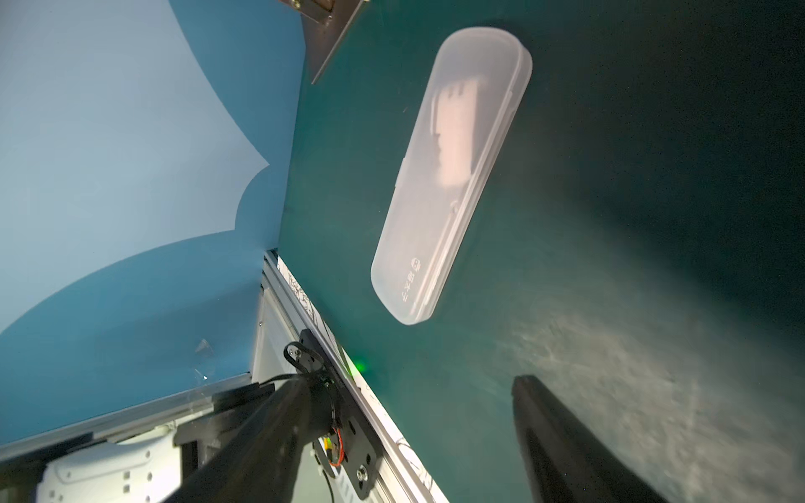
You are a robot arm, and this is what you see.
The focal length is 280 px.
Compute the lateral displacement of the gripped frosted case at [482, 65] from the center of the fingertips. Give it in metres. 0.046 metres right
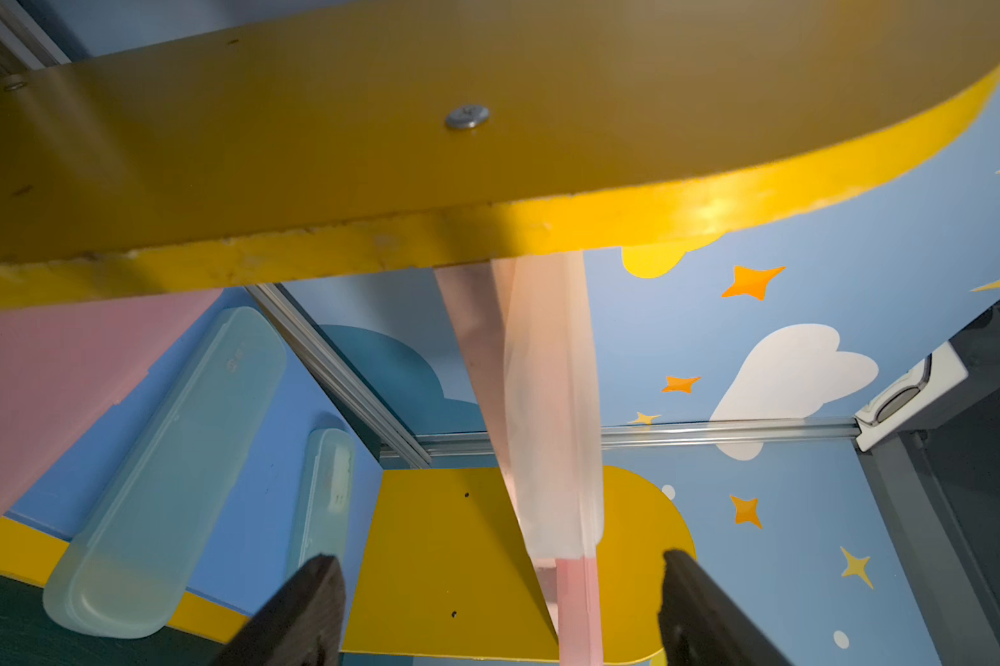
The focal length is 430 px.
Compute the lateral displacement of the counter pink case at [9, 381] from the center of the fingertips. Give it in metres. 0.231 metres left
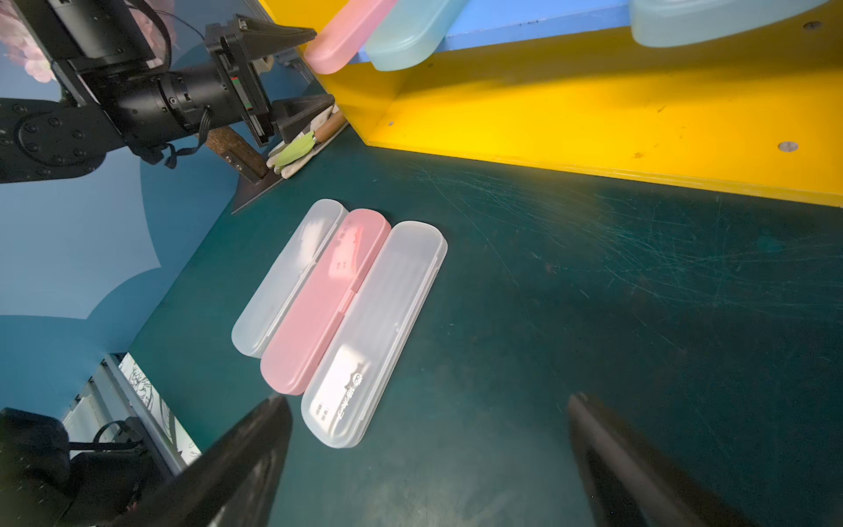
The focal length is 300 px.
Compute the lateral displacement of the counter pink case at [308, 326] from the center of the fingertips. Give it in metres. 0.139 metres left
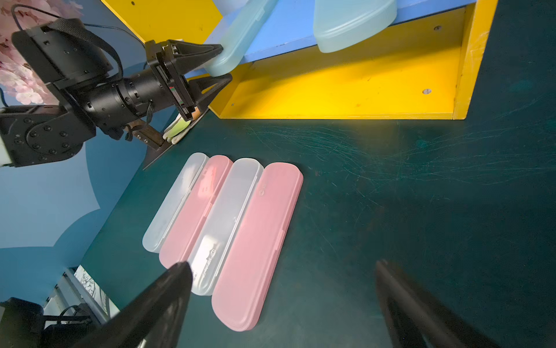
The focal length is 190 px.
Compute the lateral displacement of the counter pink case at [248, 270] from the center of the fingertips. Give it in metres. 0.048 metres left
